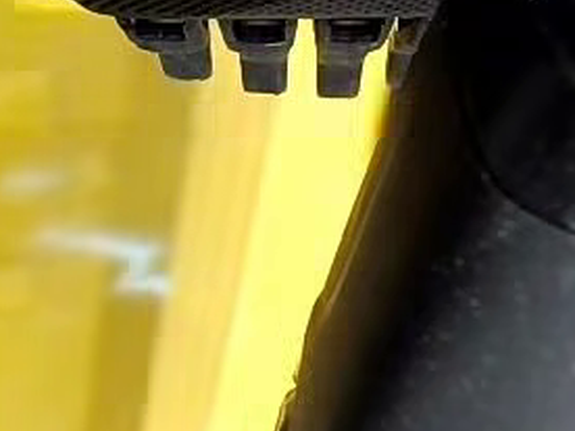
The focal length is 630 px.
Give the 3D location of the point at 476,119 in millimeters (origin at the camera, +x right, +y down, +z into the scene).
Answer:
(18, -9, 59)

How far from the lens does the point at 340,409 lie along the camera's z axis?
0.262ft

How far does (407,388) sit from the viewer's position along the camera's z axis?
7.3cm

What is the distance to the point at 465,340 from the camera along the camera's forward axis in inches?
2.65

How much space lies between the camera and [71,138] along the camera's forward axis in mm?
625

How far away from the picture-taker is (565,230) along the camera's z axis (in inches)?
2.29

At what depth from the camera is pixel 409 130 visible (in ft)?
0.22

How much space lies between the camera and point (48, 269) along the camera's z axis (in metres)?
0.68

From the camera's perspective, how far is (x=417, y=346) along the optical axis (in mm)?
70

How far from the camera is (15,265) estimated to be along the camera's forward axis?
638mm
